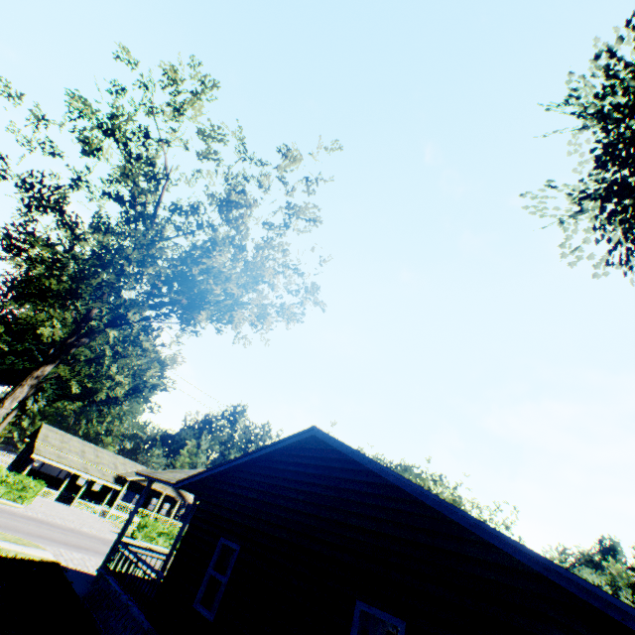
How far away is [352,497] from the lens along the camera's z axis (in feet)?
24.4

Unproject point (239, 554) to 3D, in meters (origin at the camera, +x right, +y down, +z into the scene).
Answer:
(-2.09, 6.36, 8.54)

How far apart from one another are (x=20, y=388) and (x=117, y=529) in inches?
1178

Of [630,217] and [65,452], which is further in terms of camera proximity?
[65,452]

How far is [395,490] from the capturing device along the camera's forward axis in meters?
6.89

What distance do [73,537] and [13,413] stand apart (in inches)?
587

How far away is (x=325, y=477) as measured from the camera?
8281mm

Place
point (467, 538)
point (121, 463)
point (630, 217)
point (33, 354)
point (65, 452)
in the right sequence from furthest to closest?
point (33, 354), point (121, 463), point (65, 452), point (630, 217), point (467, 538)

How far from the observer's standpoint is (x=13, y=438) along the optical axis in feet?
258

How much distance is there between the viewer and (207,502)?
10.8m

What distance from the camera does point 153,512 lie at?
134 feet

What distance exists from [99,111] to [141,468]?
51992 mm

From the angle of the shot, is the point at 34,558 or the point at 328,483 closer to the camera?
the point at 328,483

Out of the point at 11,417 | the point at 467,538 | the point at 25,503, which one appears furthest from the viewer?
the point at 11,417

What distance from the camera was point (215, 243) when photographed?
45.8ft

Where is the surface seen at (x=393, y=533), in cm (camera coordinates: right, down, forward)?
(152, 434, 638)

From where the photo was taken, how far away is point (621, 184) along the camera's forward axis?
11875 millimetres

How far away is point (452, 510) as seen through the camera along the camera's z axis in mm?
5492

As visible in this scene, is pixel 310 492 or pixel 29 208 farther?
pixel 29 208

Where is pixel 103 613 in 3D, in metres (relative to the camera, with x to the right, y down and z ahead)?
(-7.94, 11.00, 11.80)

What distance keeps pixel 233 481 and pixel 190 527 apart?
82.4 inches

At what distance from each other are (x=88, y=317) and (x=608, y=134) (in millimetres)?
21307

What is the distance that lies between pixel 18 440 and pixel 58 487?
59.9 metres
